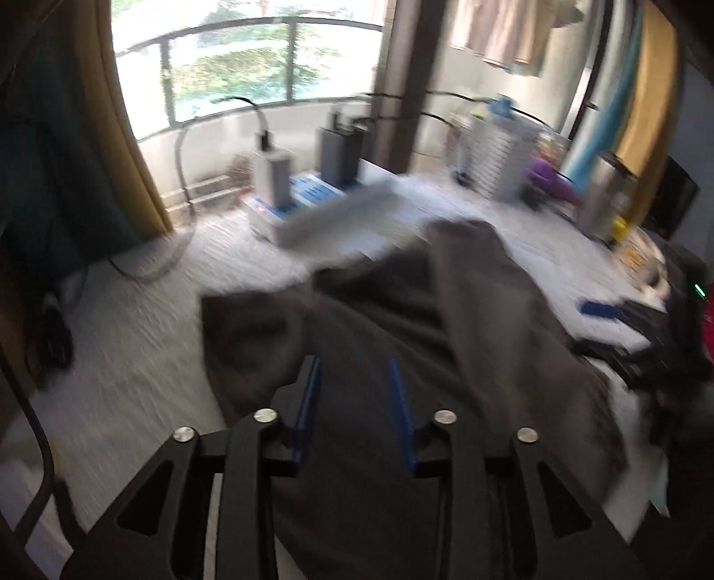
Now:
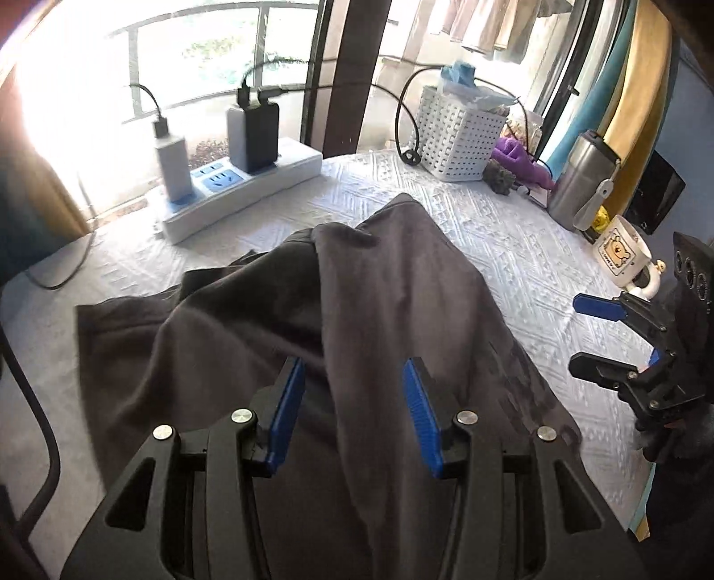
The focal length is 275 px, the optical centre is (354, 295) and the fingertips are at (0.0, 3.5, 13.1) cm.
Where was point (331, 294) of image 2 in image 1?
[449, 290]
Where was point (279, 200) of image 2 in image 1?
[362, 212]
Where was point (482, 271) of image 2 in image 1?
[533, 277]
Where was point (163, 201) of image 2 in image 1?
[266, 208]
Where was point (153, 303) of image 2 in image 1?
[281, 296]
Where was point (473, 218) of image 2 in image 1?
[518, 233]
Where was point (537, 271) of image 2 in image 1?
[570, 276]
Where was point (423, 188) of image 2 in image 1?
[477, 207]
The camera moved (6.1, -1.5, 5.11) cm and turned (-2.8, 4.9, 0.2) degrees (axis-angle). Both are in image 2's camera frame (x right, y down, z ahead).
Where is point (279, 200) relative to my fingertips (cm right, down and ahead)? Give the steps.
In image 1: (362, 212)
Lens distortion: too large to triangulate
Estimated depth ≈ 25.5 cm
Right of the camera ≈ -7.5 cm
Down from the camera ≈ -9.5 cm
From the fingertips = (right, down, depth) - fingertips = (-7.5, -9.5, 25.5) - (0.0, 3.5, 13.1) = (-7.5, -13.0, 12.4) cm
If I closed now, would that point be between the fingertips? no
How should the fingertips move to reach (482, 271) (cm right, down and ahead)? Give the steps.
In image 1: (533, 277)
Lens distortion: too large to triangulate
Estimated depth ≈ 24.3 cm
Right of the camera ≈ 12.3 cm
Down from the camera ≈ -2.4 cm
From the fingertips = (right, down, depth) - fingertips = (12.3, -2.4, 24.3) - (0.0, 3.5, 13.1) = (12.3, -5.9, 11.2) cm
If I closed now, would that point be between the fingertips? no
